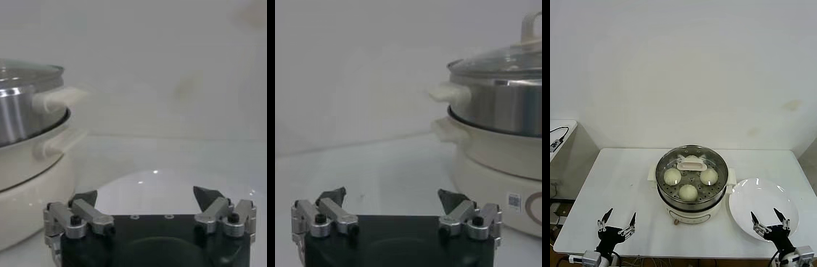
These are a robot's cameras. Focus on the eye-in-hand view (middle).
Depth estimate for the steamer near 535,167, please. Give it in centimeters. 29.4 centimeters
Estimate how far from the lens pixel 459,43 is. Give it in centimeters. 65.4 centimeters
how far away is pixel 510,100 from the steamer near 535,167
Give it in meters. 0.085 meters
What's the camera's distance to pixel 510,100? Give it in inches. 11.0 inches
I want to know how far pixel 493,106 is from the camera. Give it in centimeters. 29.6 centimeters
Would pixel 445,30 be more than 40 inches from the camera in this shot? No
